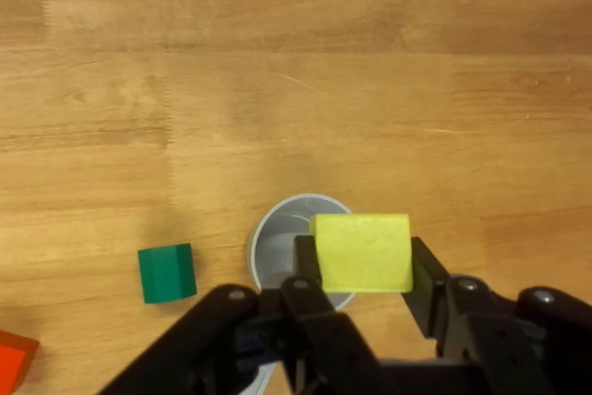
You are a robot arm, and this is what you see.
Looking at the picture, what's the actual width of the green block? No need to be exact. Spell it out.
four centimetres
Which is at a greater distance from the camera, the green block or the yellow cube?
the green block
